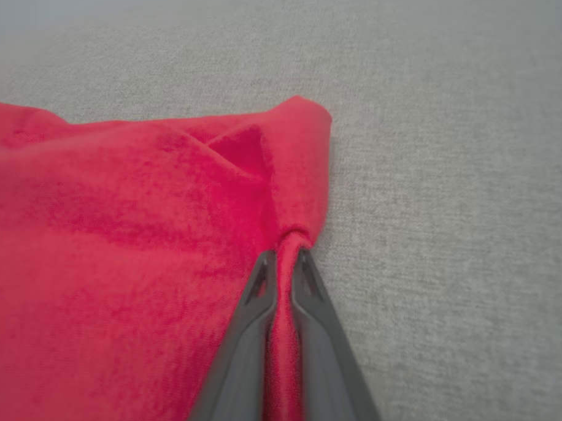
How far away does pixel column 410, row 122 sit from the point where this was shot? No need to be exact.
Looks like 12 cm.
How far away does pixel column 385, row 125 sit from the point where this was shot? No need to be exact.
Looks like 12 cm.
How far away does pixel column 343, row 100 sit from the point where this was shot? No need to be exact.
Looks like 14 cm.
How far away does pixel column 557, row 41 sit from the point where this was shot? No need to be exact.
Looks like 14 cm.
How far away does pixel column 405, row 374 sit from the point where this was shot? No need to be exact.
Looks like 7 cm.
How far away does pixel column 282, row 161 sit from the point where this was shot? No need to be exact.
Looks like 10 cm.
